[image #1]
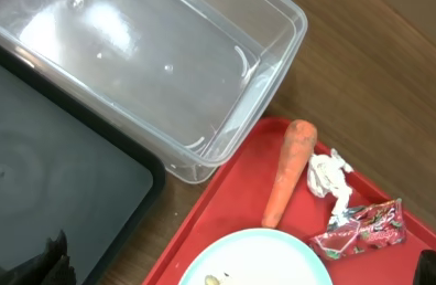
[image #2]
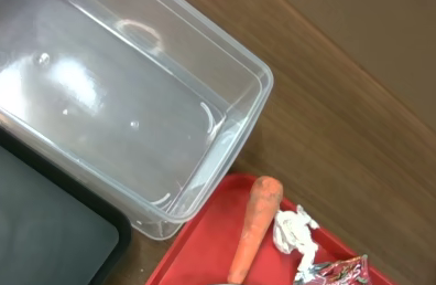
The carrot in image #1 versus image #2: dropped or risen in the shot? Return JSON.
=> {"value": "risen"}
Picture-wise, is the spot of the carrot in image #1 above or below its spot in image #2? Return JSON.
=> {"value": "above"}
